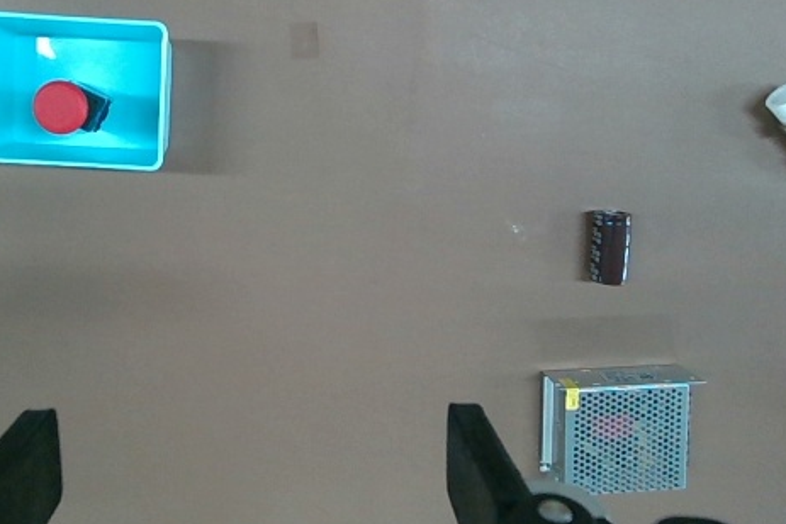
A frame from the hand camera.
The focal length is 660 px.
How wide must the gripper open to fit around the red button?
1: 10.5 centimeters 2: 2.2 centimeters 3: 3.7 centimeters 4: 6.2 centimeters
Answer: 3
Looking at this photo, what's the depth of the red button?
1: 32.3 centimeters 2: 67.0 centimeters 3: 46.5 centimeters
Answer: 3
